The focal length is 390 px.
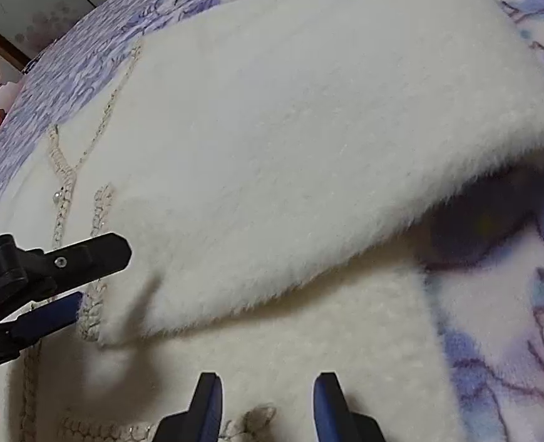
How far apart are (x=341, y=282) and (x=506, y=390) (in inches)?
2.95

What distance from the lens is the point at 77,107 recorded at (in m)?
0.497

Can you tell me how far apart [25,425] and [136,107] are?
284 mm

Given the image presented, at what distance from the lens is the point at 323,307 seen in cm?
14.4

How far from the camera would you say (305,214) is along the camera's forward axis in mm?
155

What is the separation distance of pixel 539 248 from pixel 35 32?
2.678 meters

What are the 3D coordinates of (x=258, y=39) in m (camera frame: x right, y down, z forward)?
(-0.010, -0.141, 0.274)

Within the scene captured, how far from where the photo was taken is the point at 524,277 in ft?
0.384

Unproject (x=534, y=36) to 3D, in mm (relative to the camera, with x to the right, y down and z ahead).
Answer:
(144, -110, 159)

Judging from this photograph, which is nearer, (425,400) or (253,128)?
(425,400)

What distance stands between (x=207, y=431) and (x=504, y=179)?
14.4cm

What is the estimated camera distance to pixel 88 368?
0.619ft

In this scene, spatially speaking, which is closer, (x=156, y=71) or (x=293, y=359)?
(x=293, y=359)

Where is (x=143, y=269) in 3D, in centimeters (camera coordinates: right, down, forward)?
(-7.0, 2.5, 19.9)

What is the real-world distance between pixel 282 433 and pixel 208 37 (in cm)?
33.0

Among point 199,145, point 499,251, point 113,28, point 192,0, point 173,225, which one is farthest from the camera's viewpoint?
point 113,28

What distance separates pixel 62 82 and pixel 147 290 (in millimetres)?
715

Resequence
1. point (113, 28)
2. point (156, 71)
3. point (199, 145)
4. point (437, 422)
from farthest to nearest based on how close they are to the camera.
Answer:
1. point (113, 28)
2. point (156, 71)
3. point (199, 145)
4. point (437, 422)

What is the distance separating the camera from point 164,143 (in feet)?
0.882

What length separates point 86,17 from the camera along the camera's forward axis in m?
1.248

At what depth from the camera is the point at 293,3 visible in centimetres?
28.3

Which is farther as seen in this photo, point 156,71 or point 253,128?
point 156,71

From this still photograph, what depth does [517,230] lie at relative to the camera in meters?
0.126
